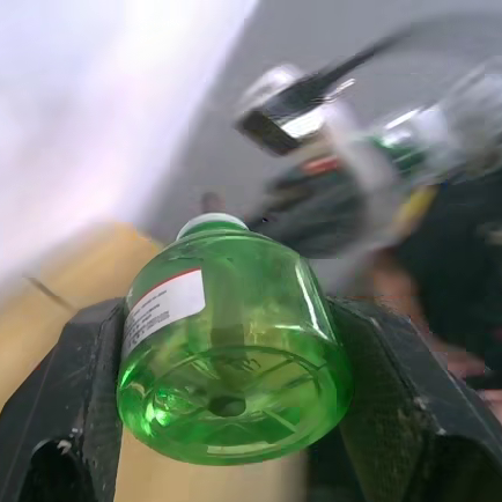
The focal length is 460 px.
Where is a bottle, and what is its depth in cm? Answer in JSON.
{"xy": [226, 353], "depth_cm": 7.0}
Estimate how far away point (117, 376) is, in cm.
8.1
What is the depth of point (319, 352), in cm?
7.3
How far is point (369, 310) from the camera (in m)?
0.077
